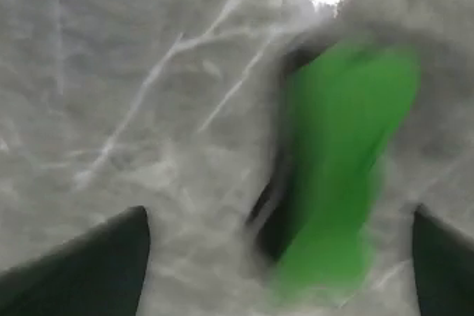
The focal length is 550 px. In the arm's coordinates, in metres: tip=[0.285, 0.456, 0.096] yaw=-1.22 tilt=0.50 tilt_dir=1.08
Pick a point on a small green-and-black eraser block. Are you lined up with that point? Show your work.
Small green-and-black eraser block: pixel (336, 162)
Spot straight below the gripper: (287, 205)
Error right in the image ≈ 0.009 m
Error up in the image ≈ 0.006 m
Image right, in the arm's axes = (cos(yaw), sin(yaw)) = (cos(-1.22), sin(-1.22)) = (0.344, -0.939)
Image up, in the arm's axes = (-sin(yaw), cos(yaw)) = (0.939, 0.344)
Move = error right · image right + error up · image up = 0.009 · (0.344, -0.939) + 0.006 · (0.939, 0.344) = (0.009, -0.006) m
Goal = tip + move = (0.285, 0.456) + (0.009, -0.006) = (0.294, 0.450) m
Length of the move = √(0.009² + (-0.006)²) = 0.011 m
Lined up (within 0.02 m)? 0.011 < 0.02, so yes
